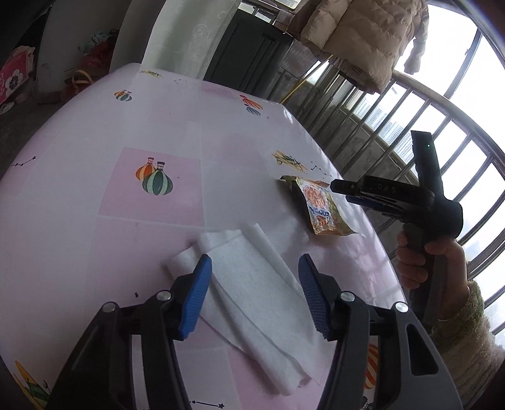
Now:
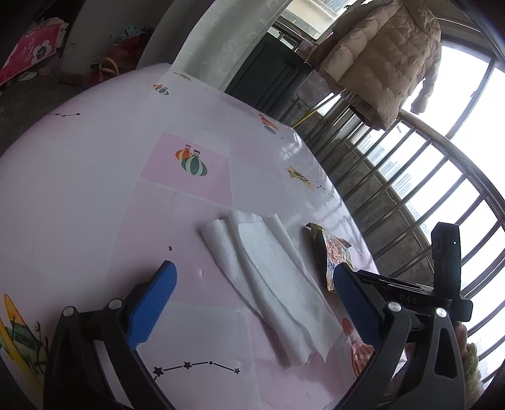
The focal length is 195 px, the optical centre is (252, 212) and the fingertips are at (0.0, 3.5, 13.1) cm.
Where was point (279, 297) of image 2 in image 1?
[261, 327]
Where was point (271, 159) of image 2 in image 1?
[253, 147]
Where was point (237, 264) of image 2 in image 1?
[210, 298]
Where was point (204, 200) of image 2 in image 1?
[170, 225]
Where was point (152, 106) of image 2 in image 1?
[113, 119]
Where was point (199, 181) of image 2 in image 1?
[164, 201]
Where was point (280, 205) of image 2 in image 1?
[265, 205]
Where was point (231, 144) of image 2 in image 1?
[204, 143]
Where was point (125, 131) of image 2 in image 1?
[82, 162]
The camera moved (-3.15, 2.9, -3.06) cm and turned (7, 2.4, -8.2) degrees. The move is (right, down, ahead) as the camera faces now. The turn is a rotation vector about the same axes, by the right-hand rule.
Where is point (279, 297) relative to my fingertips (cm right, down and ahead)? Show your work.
In image 1: (261, 327)
Lens distortion: too large to triangulate
Depth ~ 14.6 cm
Right of the camera ~ 2.2 cm
Down from the camera ~ 6.9 cm
From the fingertips = (right, down, depth) - fingertips = (2.2, 6.9, 14.6) - (0.0, 3.5, 13.1) = (2.2, 3.4, 1.5) cm
If I closed now, would that point be between the fingertips? no
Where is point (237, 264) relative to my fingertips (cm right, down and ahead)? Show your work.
In image 1: (210, 298)
Lens distortion: too large to triangulate
Depth ~ 14.5 cm
Right of the camera = (x - centre x) * depth / focal length = (237 - 252) * 14.5 / 195 = -1.1 cm
Down from the camera = (y - centre y) * depth / focal length = (264 - 212) * 14.5 / 195 = 3.9 cm
From the fingertips = (right, down, depth) - fingertips = (-1.1, 3.9, 14.5) - (0.0, 3.5, 13.1) = (-1.1, 0.4, 1.4) cm
If I closed now, would that point be between the fingertips? maybe
